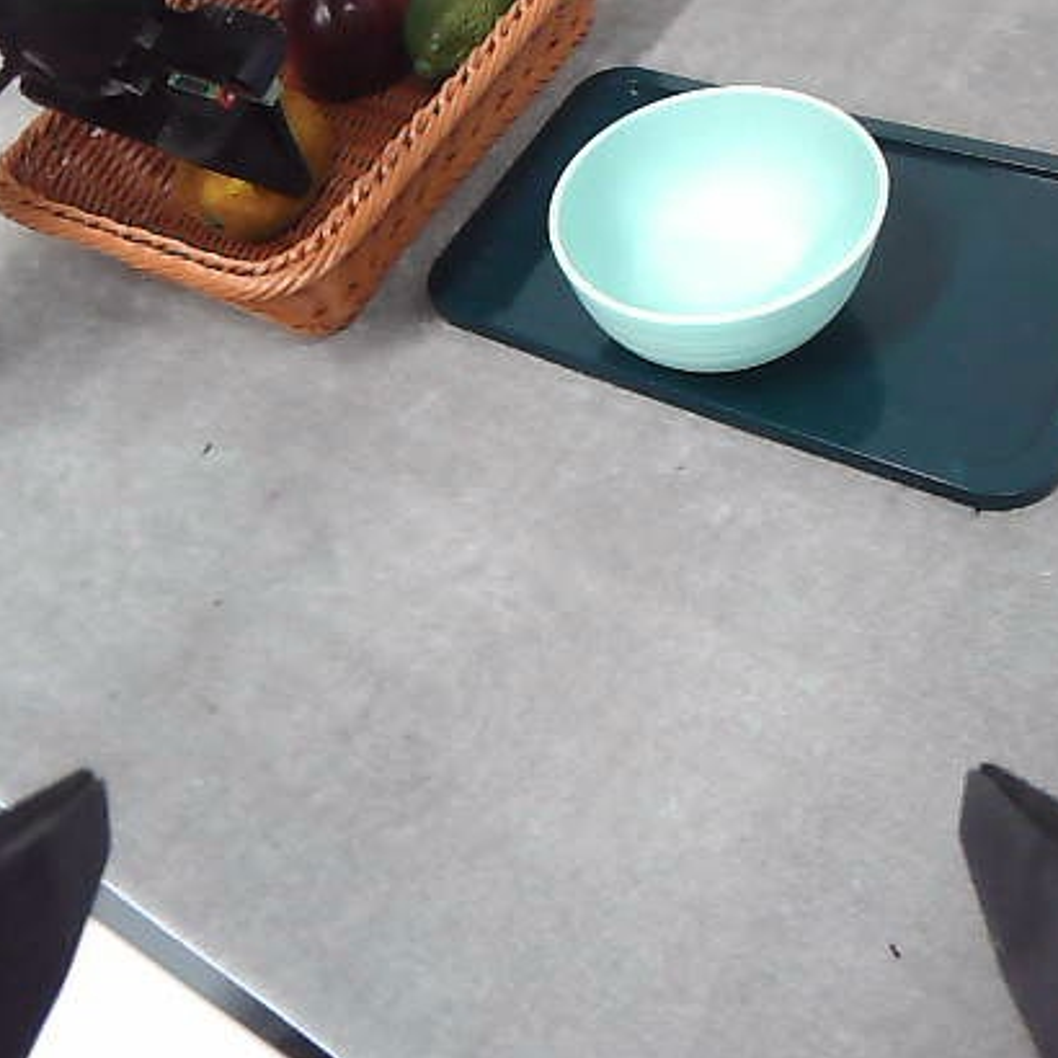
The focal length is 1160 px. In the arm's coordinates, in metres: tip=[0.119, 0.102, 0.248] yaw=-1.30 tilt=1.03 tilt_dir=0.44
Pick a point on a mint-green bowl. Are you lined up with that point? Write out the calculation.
Mint-green bowl: pixel (716, 218)
Where the gripper would land if lowered vertically: below the image
Gap right in the image ≈ 0.022 m
Gap up in the image ≈ 0.328 m
Image right, in the arm's axes = (cos(yaw), sin(yaw)) = (cos(-1.30), sin(-1.30)) = (0.267, -0.964)
Image up, in the arm's axes = (-sin(yaw), cos(yaw)) = (0.964, 0.267)
Move = gap right × image right + gap up × image up = 0.022 × (0.267, -0.964) + 0.328 × (0.964, 0.267) = (0.322, 0.066) m
New position = tip + move = (0.119, 0.102) + (0.322, 0.066) = (0.441, 0.168) m
Length of the move = √(0.322² + 0.066²) = 0.329 m
Lined up (within 0.02 m)? 0.329 ≥ 0.02, so no
